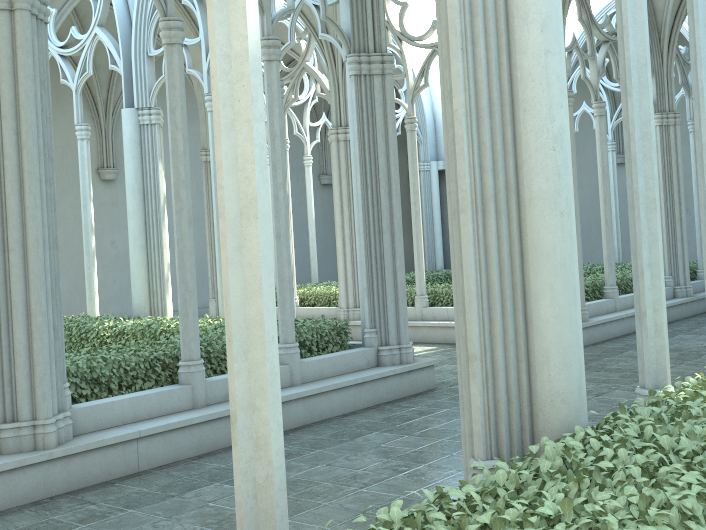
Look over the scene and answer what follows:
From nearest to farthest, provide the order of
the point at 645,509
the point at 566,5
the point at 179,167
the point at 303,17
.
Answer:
the point at 645,509
the point at 179,167
the point at 566,5
the point at 303,17

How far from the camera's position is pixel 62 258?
21.6m

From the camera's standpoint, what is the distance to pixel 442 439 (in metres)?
8.07

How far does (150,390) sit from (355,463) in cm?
213

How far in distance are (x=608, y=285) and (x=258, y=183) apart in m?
13.4

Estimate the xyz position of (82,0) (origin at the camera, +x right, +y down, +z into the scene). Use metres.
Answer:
(-6.10, -5.98, 20.12)

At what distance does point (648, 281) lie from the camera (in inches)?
215

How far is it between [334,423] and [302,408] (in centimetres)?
36

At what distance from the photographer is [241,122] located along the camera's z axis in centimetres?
294

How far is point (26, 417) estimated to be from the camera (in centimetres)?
712

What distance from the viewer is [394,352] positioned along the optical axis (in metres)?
10.5

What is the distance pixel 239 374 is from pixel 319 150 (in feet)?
84.3

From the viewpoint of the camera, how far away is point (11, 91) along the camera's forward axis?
23.2ft

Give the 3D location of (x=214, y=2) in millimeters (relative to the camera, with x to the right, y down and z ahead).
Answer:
(-457, -867, 2922)

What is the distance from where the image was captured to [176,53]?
8.46 meters

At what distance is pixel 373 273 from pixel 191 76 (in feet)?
34.7

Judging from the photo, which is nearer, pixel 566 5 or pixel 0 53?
pixel 0 53

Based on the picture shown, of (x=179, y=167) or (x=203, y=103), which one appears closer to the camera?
(x=179, y=167)

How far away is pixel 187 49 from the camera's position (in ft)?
42.4

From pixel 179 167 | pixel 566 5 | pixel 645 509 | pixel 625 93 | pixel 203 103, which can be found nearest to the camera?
pixel 645 509

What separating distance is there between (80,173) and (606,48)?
9437 mm

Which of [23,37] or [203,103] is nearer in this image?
[23,37]

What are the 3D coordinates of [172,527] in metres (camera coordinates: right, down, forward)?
(-1.20, 1.75, 6.06)
